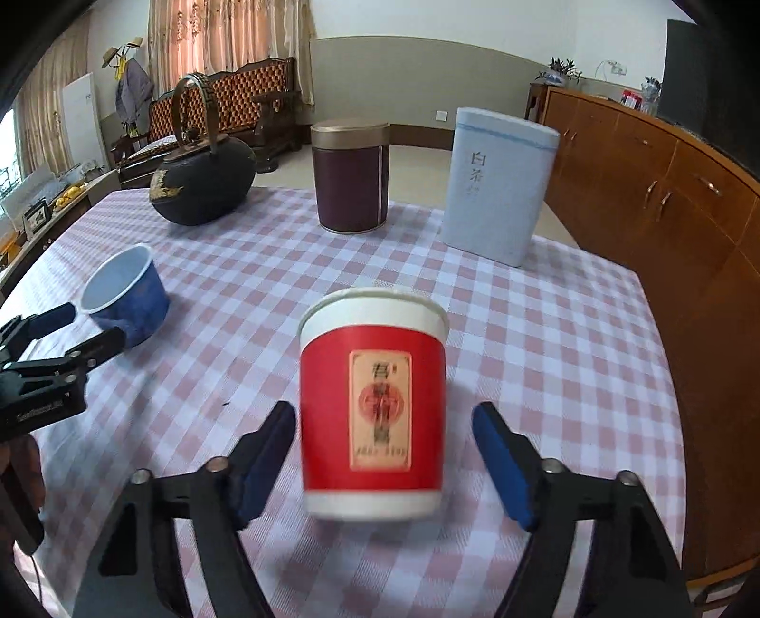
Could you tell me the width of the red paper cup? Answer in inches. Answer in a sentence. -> The breadth of the red paper cup is about 2.1 inches.
